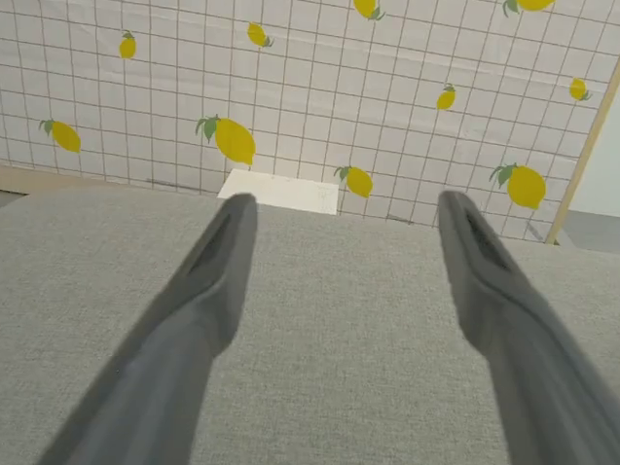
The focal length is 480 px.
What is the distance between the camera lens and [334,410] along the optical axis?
26.7 cm

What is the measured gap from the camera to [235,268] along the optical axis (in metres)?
0.10

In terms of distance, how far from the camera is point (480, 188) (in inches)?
37.61

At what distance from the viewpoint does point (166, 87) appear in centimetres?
89.1

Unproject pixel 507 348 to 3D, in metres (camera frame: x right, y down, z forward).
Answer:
(0.033, 0.020, 0.082)

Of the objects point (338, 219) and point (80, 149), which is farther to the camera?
point (80, 149)

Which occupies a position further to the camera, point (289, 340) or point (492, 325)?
point (289, 340)

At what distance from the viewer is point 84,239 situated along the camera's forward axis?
1.256 feet

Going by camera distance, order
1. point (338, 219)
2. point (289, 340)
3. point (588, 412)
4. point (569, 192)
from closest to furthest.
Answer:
point (588, 412), point (289, 340), point (338, 219), point (569, 192)

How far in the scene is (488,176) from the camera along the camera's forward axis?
37.05 inches

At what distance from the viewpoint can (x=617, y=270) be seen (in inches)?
16.83

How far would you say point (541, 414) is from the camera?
0.235 ft

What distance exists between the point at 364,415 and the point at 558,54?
0.80m

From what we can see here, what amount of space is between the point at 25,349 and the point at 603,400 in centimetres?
30.0

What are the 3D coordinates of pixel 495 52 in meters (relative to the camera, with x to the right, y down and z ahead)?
(0.333, -0.324, 0.810)

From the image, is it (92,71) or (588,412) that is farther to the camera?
(92,71)

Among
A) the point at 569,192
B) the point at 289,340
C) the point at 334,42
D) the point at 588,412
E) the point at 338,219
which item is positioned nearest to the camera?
the point at 588,412

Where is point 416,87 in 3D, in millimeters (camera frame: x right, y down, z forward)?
(197, -272, 855)

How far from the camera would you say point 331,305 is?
338mm

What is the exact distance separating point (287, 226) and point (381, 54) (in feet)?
1.75

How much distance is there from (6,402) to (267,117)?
0.73 metres

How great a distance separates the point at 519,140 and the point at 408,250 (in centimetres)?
61.0

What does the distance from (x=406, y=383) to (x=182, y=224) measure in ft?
0.75
